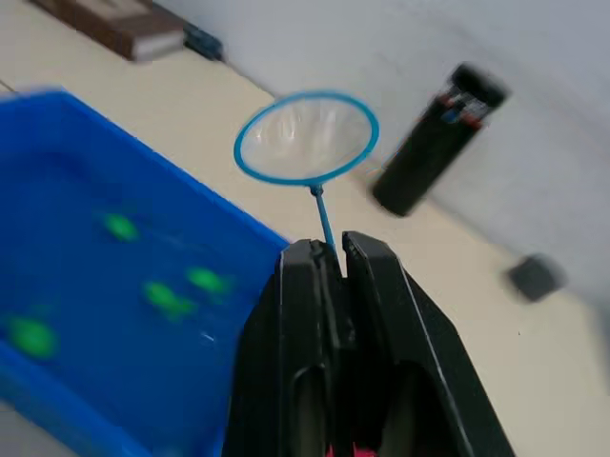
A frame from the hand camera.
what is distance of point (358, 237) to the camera 9.2 centimeters.
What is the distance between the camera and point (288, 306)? 6.5 centimeters.
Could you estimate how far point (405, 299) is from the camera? 6.7 centimeters.
